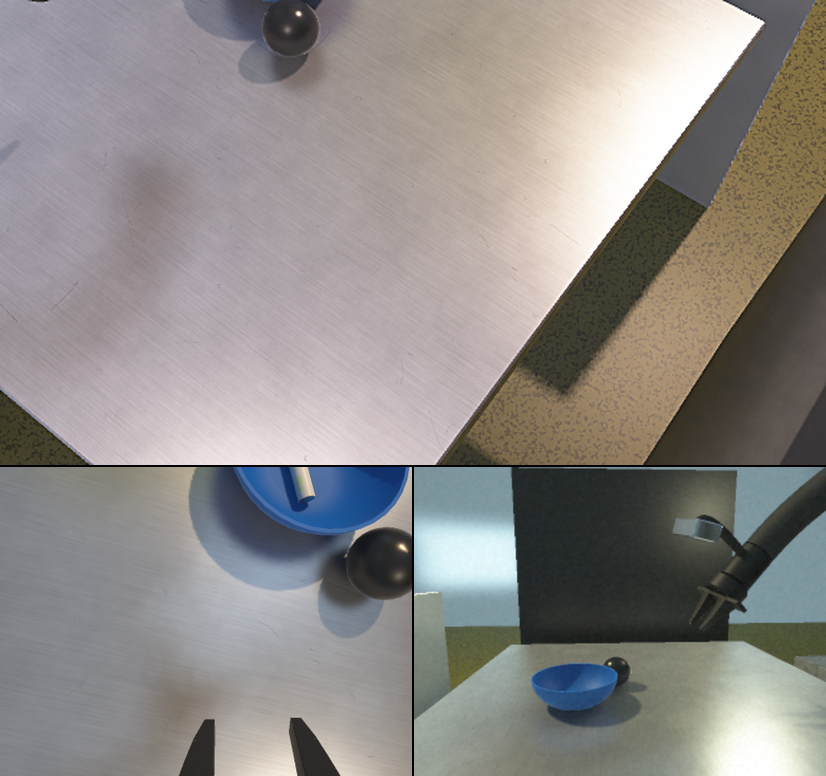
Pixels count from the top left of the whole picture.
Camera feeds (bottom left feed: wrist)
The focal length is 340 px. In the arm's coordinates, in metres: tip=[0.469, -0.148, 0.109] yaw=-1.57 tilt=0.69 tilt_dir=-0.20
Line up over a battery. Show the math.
Battery: at (299, 472)
Spot straight below the gripper: (208, 685)
Error right in the picture ≈ 0.072 m
Error up in the picture ≈ 0.167 m
Picture right, in the arm's axes = (cos(yaw), sin(yaw)) = (cos(-1.57), sin(-1.57)) = (0.001, -1.000)
Picture up, in the arm's axes = (-sin(yaw), cos(yaw)) = (1.000, 0.001)
Move = error right × picture right + error up × picture up = 0.072 × (0.001, -1.000) + 0.167 × (1.000, 0.001) = (0.167, -0.072) m
Target = tip + move = (0.469, -0.148) + (0.167, -0.072) = (0.636, -0.220) m
Length of the move = √(0.167² + (-0.072)²) = 0.182 m
Lined up to begin with (within 0.02 m)? 0.182 ≥ 0.02, so no
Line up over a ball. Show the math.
Ball: at (385, 563)
Spot straight below the gripper: (208, 685)
Error right in the picture ≈ 0.119 m
Error up in the picture ≈ 0.084 m
Picture right, in the arm's axes = (cos(yaw), sin(yaw)) = (cos(-1.57), sin(-1.57)) = (0.001, -1.000)
Picture up, in the arm's axes = (-sin(yaw), cos(yaw)) = (1.000, 0.001)
Move = error right × picture right + error up × picture up = 0.119 × (0.001, -1.000) + 0.084 × (1.000, 0.001) = (0.084, -0.119) m
Target = tip + move = (0.469, -0.148) + (0.084, -0.119) = (0.553, -0.267) m
Length of the move = √(0.084² + (-0.119)²) = 0.146 m
Lined up to begin with (within 0.02 m)? 0.146 ≥ 0.02, so no
